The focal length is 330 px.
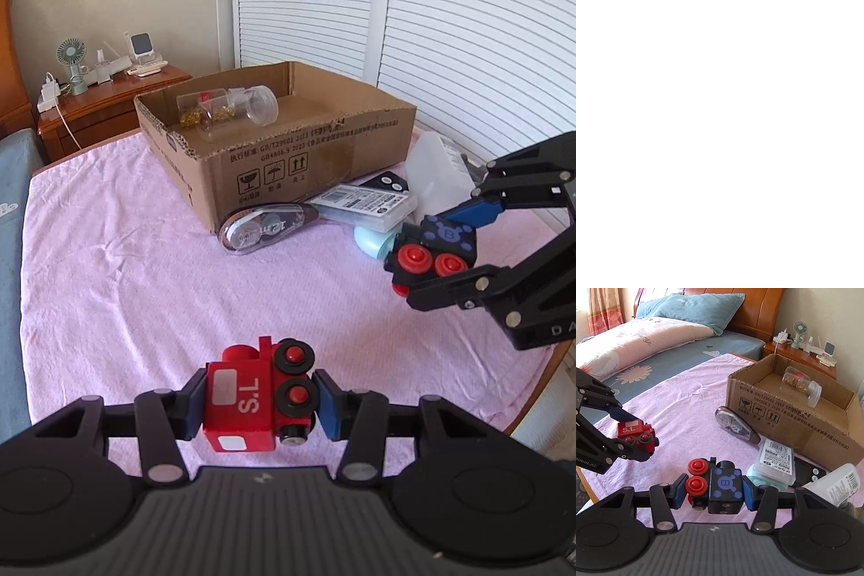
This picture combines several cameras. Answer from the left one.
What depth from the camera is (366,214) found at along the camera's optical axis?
9.60 inches

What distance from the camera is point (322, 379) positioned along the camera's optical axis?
0.131 metres

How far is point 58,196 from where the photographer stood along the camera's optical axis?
0.306 metres

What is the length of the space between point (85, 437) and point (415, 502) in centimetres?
7.4

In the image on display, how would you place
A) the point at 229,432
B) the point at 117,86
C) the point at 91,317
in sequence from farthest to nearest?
the point at 117,86, the point at 91,317, the point at 229,432

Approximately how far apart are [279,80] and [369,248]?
35.3 centimetres

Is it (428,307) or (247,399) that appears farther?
(428,307)

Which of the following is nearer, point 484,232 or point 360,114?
point 360,114

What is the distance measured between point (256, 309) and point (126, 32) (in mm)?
1267

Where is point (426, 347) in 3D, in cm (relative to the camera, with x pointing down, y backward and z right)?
(4.0, -21.3, 9.7)

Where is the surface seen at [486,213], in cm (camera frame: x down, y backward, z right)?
(-4.5, -16.8, 11.9)

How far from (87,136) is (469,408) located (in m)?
1.005

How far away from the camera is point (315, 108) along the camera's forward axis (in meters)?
0.424

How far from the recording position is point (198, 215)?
275 mm

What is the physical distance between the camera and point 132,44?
74.6 centimetres

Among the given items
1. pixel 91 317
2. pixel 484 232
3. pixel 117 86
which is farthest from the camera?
pixel 117 86

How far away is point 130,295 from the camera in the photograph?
230 millimetres

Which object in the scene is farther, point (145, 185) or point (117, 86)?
point (117, 86)

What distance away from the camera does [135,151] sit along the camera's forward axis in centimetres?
36.6

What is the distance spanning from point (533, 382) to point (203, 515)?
252 mm

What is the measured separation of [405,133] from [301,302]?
230mm

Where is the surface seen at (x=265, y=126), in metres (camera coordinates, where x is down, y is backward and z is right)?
(-0.201, -0.374, -0.025)

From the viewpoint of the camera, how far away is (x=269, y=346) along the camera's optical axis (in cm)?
14.5
